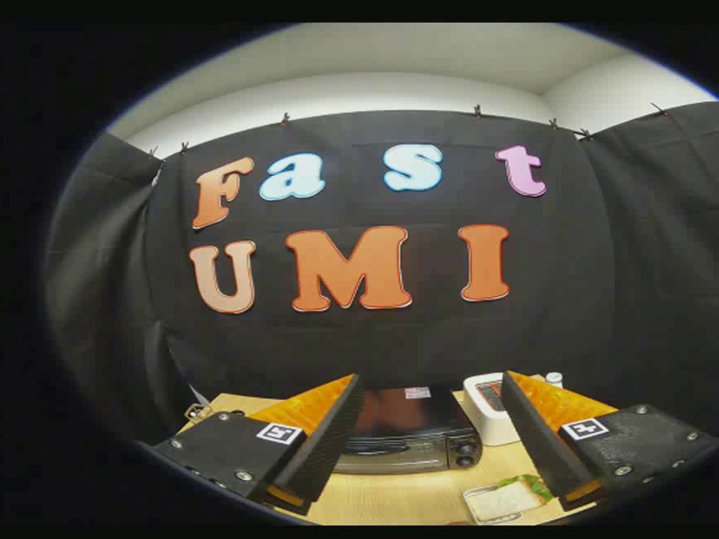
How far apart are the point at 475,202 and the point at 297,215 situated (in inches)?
22.82

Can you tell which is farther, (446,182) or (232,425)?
(446,182)

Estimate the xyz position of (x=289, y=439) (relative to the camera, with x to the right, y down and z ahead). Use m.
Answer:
(-0.029, 0.064, 0.072)

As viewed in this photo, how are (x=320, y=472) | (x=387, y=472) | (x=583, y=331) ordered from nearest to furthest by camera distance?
(x=320, y=472), (x=387, y=472), (x=583, y=331)

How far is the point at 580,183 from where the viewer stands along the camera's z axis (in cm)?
75.5

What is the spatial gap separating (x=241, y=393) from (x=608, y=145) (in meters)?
1.926

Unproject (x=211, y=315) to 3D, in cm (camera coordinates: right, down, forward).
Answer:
(-56.3, 17.4, 87.7)

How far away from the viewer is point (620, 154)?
0.608 metres

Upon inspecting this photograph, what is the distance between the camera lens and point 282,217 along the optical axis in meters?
0.860

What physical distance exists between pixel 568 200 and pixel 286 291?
1078mm

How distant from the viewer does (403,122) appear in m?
0.836

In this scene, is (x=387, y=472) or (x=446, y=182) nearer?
(x=387, y=472)

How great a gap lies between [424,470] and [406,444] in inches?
5.13

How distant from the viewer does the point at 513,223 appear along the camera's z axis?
30.63 inches

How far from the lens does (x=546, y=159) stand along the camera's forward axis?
0.777 metres

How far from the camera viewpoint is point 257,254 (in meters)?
0.863

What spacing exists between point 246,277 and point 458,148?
876mm

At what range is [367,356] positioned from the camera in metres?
0.812

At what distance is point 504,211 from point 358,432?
0.838m

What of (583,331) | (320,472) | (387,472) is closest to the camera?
(320,472)

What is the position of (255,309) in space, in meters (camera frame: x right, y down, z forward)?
(-0.357, 0.144, 0.857)

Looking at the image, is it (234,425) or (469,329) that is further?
(469,329)

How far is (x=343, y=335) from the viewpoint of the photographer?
82.1cm
